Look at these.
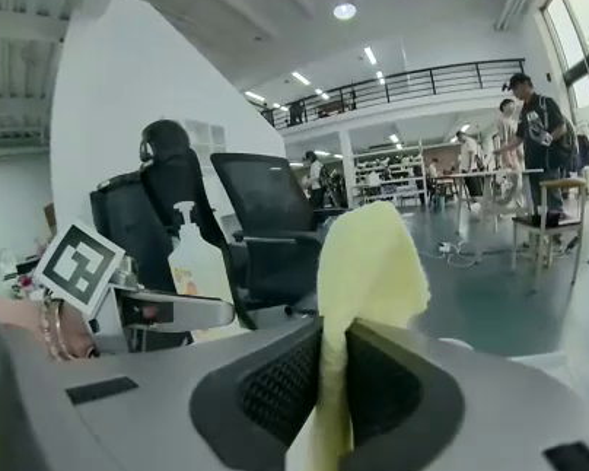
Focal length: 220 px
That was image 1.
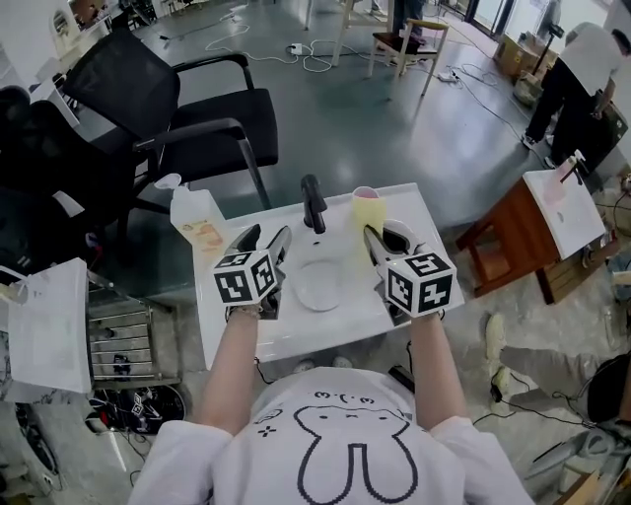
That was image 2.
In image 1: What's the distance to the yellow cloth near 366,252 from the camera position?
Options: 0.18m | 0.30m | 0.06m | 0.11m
0.11m
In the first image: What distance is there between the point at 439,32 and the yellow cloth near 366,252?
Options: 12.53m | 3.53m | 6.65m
6.65m
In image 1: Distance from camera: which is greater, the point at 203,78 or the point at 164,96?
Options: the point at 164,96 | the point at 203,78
the point at 203,78
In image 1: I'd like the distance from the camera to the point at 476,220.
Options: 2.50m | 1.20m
2.50m
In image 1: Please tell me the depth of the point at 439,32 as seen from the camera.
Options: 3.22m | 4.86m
3.22m
